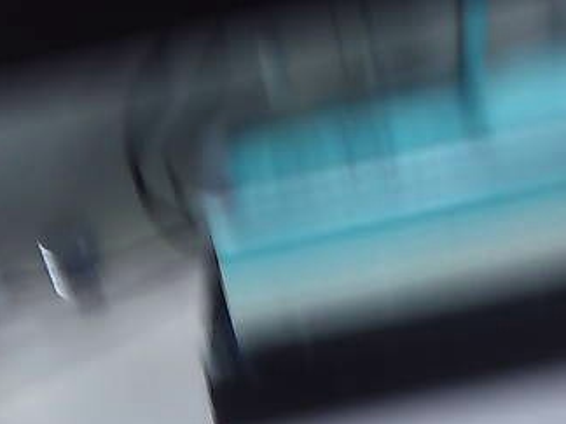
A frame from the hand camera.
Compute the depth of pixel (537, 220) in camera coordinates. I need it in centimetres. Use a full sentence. From the viewpoint of this photo, pixel (537, 220) is 42.6 cm away.
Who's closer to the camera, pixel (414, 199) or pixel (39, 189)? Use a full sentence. In the comparison between pixel (414, 199) and pixel (39, 189), the closer to the camera is pixel (414, 199).
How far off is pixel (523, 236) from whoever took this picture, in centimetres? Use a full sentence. Along the camera's viewing axis, pixel (523, 236) is 42.7 cm out.
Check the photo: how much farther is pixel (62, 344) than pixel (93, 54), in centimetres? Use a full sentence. Seen from the camera, pixel (62, 344) lies further off than pixel (93, 54) by about 11.2 cm.
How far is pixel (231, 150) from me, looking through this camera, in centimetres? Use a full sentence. Pixel (231, 150) sits 53.7 cm from the camera.
